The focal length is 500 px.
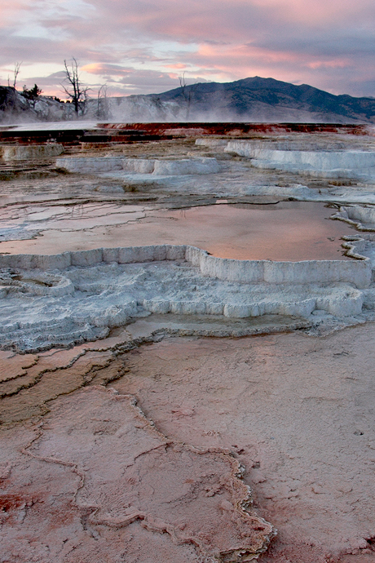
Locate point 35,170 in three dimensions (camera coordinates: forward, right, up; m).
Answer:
(12.55, -3.70, 2.68)

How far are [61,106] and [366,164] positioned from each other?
33.6m

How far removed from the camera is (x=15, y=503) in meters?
2.31

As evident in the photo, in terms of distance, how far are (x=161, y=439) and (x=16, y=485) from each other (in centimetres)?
77

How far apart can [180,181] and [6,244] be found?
497 cm

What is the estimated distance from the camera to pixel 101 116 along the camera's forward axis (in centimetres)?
4187

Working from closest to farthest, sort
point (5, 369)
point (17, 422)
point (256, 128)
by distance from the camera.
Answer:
point (17, 422) < point (5, 369) < point (256, 128)

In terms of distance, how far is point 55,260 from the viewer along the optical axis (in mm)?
5214

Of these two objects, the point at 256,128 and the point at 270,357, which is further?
the point at 256,128

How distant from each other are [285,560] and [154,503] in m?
0.65

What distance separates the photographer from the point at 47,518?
221 centimetres

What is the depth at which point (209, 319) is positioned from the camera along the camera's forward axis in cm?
439

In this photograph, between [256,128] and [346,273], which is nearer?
[346,273]

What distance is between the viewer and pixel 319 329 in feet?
13.7

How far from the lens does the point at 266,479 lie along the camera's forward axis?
2443 mm

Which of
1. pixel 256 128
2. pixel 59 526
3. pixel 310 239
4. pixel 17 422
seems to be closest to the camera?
pixel 59 526

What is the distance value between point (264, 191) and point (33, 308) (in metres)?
5.51

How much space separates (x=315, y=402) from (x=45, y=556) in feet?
5.90

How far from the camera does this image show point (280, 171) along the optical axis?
1101 cm

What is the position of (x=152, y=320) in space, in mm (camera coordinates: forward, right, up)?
(4409, -312, -343)

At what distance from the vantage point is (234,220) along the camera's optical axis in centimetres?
682

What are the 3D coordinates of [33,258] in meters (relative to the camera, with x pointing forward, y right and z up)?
(5.27, -1.59, 0.24)

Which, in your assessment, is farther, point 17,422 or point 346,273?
point 346,273
